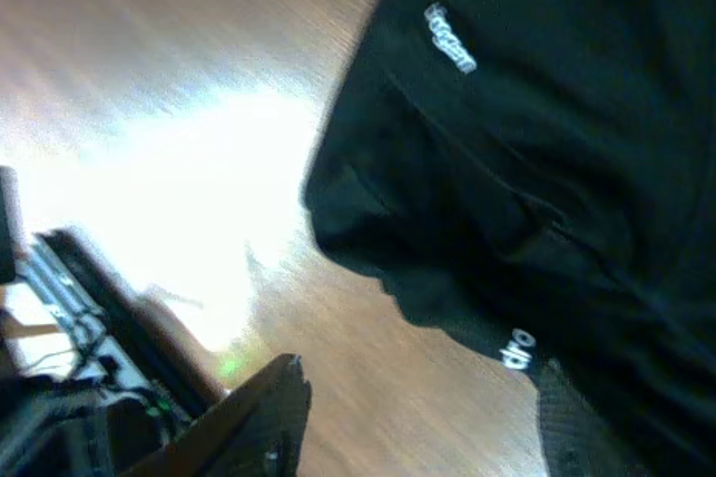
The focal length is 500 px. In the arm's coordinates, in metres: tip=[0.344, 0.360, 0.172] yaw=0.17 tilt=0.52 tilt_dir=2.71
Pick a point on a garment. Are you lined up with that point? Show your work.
Garment: pixel (582, 190)
Spot straight below the gripper: (567, 227)
Gap right in the picture ~ 0.005 m
Gap up in the picture ~ 0.017 m
Picture right, in the arm's axes = (cos(yaw), sin(yaw)) = (cos(0.17), sin(0.17)) = (0.986, 0.169)
Picture up, in the arm's axes = (-sin(yaw), cos(yaw)) = (-0.169, 0.986)
Move = gap right * picture right + gap up * picture up = 0.005 * (0.986, 0.169) + 0.017 * (-0.169, 0.986) = (0.002, 0.018) m
New position = tip + move = (0.344, 0.360) + (0.002, 0.018) = (0.346, 0.378) m
Distance to move = sqrt(0.002**2 + 0.018**2) = 0.018 m
Lined up (within 0.02 m)? 0.018 < 0.02, so yes
